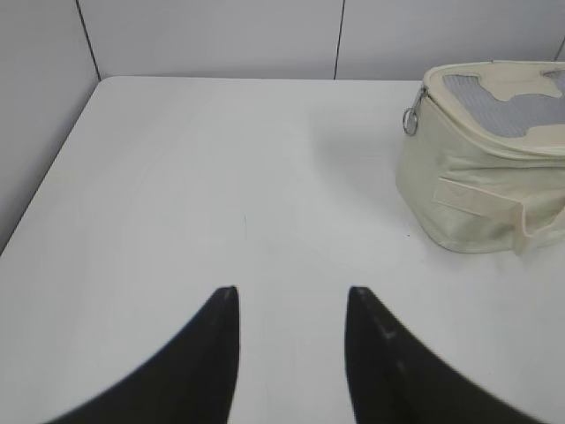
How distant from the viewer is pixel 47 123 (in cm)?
59.1

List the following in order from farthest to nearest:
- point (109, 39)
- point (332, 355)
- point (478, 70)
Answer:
point (109, 39), point (478, 70), point (332, 355)

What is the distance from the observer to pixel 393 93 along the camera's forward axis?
2.320ft

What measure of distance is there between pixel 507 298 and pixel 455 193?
11.3cm

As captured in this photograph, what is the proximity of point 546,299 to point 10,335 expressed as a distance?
1.641 ft

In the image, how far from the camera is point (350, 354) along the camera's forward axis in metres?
0.109

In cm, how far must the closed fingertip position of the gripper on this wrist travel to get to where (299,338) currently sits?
28.6

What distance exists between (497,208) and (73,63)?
2.033ft

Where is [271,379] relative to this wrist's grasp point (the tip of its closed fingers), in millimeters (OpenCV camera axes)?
(-12, 116, 244)

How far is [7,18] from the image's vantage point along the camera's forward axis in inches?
19.70

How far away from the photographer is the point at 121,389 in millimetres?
71

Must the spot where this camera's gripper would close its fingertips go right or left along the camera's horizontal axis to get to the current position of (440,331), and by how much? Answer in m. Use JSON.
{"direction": "right", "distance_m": 0.141}

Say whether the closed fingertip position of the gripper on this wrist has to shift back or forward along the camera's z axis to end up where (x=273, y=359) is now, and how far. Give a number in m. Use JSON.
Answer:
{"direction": "forward", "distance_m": 0.257}

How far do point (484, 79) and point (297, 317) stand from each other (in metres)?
0.305

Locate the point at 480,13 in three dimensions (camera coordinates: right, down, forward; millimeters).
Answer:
(332, -308, 734)

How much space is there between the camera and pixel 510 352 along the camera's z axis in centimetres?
38.4

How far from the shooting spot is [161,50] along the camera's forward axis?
29.02 inches

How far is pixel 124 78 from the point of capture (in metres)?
0.743

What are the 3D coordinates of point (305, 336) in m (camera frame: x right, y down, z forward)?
(0.021, 0.126, 0.392)

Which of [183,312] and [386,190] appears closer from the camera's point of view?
[183,312]

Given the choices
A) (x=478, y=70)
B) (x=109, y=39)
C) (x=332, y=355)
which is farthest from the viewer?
(x=109, y=39)

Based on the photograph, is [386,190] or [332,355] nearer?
[332,355]

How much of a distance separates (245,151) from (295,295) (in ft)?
0.790

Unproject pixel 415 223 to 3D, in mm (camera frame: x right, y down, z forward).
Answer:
(151, 29, 497)

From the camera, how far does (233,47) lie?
0.743 meters

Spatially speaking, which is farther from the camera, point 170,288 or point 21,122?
point 21,122

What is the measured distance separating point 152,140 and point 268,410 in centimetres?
40.3
